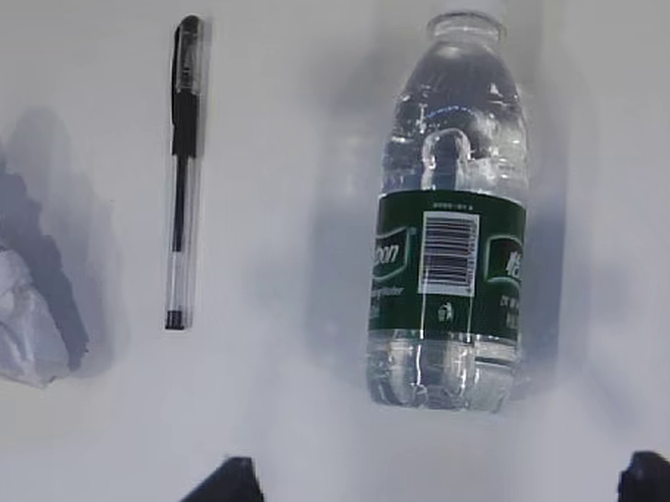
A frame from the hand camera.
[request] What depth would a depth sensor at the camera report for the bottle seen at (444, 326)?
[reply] 26 cm
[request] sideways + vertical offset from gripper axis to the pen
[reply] Left by 11 cm, up by 5 cm
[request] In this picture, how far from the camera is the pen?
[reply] 35 cm
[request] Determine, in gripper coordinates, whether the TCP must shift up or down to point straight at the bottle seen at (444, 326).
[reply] Down
